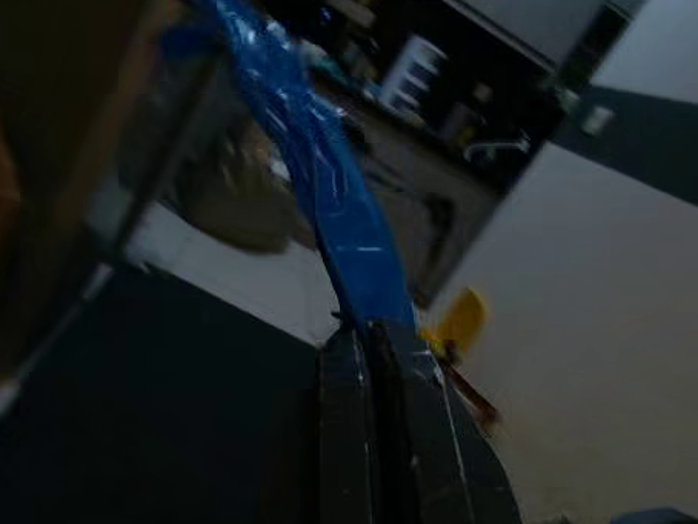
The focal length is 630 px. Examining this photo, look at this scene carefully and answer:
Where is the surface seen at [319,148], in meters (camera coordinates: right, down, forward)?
(-0.006, -0.023, 0.129)

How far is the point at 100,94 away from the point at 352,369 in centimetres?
103.4

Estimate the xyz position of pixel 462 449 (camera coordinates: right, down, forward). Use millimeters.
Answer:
(13, 22, 75)

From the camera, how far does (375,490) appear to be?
72 mm

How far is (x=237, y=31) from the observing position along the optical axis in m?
0.143

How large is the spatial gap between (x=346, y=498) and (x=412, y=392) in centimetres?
1.8

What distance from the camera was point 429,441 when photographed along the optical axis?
0.245ft

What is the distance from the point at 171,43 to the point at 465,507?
0.140 metres

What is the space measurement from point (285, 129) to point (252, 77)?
16mm

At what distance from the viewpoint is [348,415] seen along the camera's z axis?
0.257 ft

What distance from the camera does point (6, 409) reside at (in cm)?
111.0

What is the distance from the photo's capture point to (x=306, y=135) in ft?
0.426

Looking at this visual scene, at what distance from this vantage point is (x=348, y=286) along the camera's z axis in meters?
0.116

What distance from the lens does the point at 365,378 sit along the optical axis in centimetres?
8.7

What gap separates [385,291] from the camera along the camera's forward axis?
0.117 m

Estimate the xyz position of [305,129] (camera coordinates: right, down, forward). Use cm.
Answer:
(-0.9, -2.7, 13.0)
